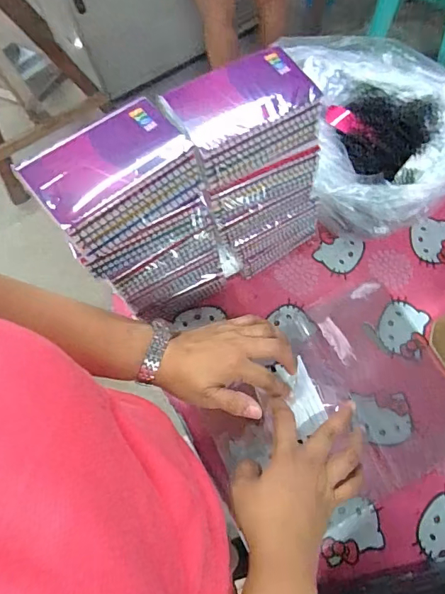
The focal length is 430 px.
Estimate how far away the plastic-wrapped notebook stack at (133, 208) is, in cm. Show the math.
Edge pixels: (84, 128), (194, 305)
Real span ≈ 24.1 cm
Apparent span = √((194 − 84)² + (305 − 128)²) = 208 px
Depth = focal length × real span / apparent span = 430 × 24.1 / 208 = 49.8 cm
